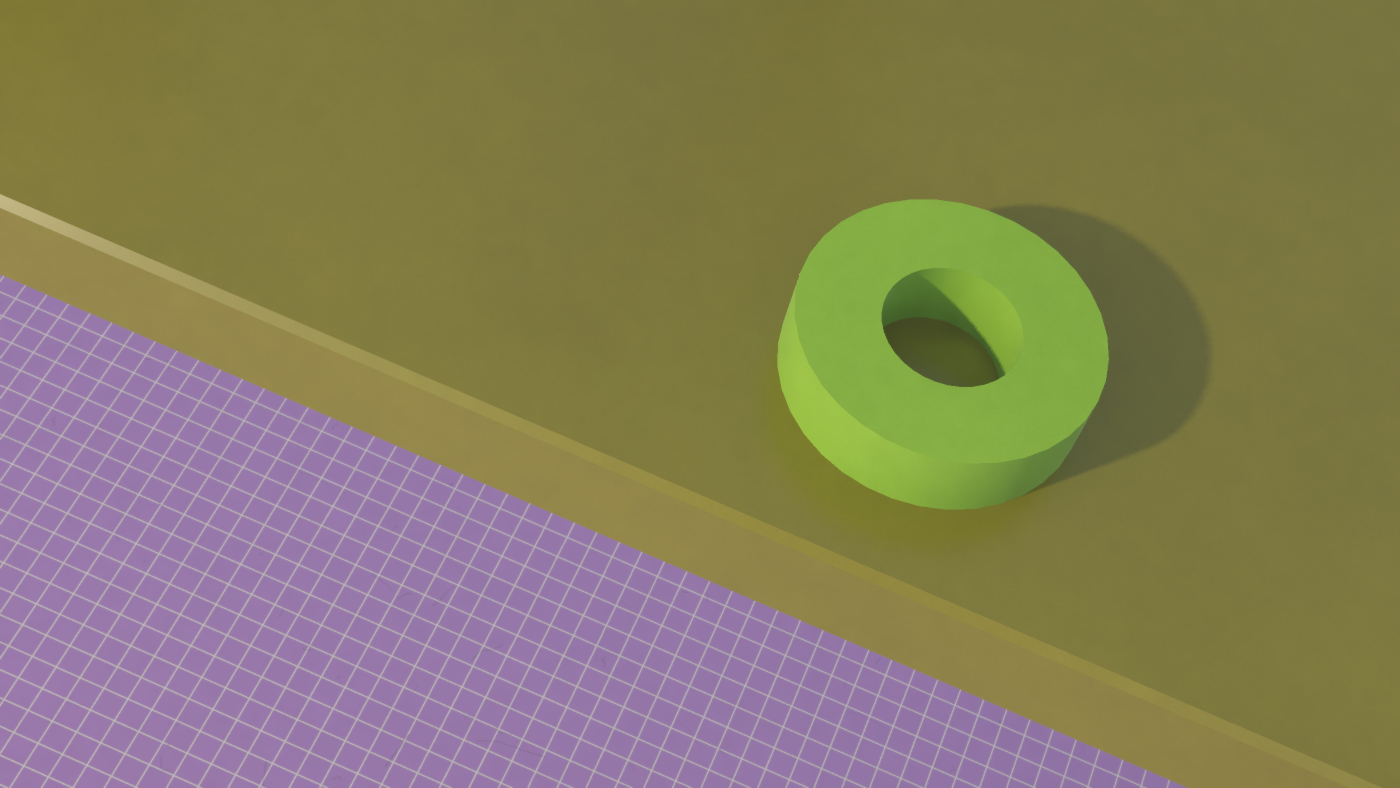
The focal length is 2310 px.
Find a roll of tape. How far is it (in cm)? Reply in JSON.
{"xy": [913, 412], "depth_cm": 49.0}
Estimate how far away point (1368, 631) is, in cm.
50.2
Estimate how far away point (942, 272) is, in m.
0.515
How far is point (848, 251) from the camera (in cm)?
51.2
